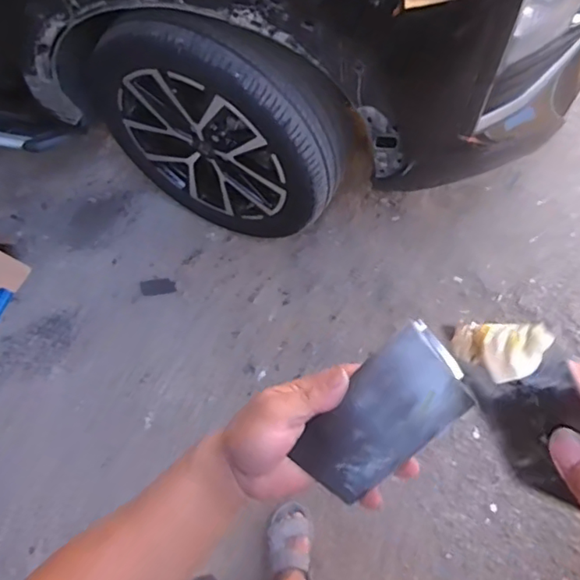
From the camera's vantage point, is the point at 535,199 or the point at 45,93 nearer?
the point at 45,93

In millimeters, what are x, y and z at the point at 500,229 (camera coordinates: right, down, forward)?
(670, -192, 1767)

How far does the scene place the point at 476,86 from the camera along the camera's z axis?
3.898 feet

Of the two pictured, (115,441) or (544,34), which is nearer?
(544,34)

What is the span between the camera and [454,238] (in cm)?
176.0

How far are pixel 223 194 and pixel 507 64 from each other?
33.26 inches

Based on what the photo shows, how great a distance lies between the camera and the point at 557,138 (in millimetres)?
2007

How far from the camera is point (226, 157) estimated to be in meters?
1.53

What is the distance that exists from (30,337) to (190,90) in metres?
0.88

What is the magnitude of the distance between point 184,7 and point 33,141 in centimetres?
89.4

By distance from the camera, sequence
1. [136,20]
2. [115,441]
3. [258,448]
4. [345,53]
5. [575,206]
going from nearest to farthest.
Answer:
[258,448] < [345,53] < [136,20] < [115,441] < [575,206]

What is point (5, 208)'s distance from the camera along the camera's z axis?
191.7 centimetres

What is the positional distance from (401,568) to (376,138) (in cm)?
100.9

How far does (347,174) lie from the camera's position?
6.365 ft

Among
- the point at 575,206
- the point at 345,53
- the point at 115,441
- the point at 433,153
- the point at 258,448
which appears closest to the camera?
the point at 258,448

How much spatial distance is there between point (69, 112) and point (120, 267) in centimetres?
50.5

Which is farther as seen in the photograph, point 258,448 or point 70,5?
point 70,5

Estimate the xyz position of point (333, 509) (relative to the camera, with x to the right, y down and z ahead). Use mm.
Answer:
(107, 544, 1379)

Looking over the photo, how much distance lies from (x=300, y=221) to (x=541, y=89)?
699 mm

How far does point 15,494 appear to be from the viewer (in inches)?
56.37

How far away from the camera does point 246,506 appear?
135.3 centimetres

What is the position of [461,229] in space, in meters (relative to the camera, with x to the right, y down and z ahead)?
(0.554, -0.195, 1.790)

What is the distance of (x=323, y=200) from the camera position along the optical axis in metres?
1.50
